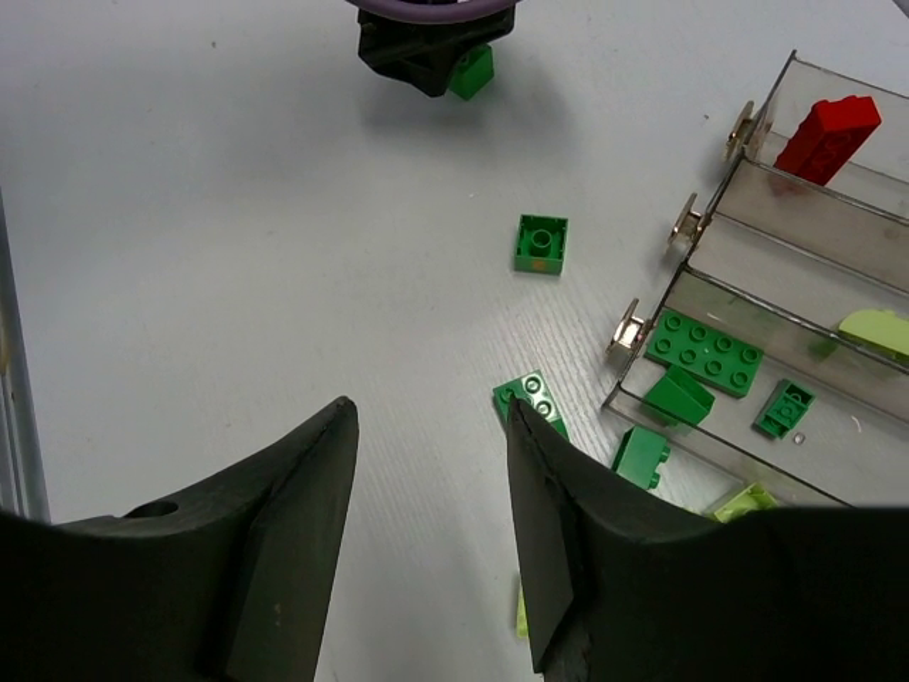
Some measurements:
In this photo, the way the square dark green lego at pixel x=541, y=233 must go, left or right, to reach the red lego at pixel x=834, y=128 is right.
Sliding the red lego at pixel x=834, y=128 over to the square dark green lego at pixel x=541, y=233 would move it in the image in this vertical direction: down.
